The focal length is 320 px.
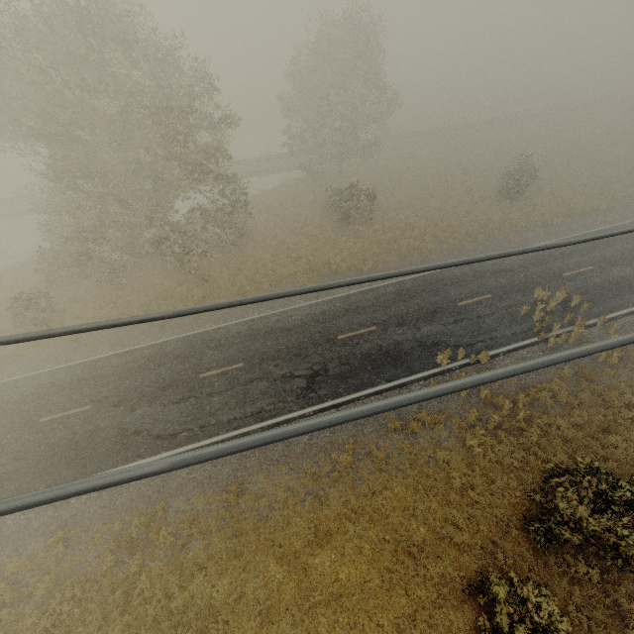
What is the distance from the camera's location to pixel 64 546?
11219 mm

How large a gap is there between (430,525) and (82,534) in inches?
487

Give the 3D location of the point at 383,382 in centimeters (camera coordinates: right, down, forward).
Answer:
(316, 312, 1500)

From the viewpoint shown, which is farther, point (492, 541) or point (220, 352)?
point (220, 352)

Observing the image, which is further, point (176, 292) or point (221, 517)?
point (176, 292)

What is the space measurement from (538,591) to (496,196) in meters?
29.4

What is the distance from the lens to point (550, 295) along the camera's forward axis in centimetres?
1838

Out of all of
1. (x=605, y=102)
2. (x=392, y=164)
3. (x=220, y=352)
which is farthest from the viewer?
(x=605, y=102)

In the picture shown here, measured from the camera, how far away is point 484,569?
9.98m

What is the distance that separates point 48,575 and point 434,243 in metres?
26.4

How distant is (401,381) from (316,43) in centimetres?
2910

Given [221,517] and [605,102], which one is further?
[605,102]

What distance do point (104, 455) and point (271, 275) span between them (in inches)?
555

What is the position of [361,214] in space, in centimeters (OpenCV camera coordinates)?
(395, -918, 2838)

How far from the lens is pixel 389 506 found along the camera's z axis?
1136cm

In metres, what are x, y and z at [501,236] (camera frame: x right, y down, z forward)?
(13.88, -6.06, 23.81)

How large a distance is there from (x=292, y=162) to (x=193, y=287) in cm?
2663

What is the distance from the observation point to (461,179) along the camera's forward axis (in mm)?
31844

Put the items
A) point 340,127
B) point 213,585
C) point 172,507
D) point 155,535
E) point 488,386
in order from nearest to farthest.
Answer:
point 213,585 < point 155,535 < point 172,507 < point 488,386 < point 340,127

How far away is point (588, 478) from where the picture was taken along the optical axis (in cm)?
896

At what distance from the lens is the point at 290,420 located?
1403 cm

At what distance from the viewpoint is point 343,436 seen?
13383mm
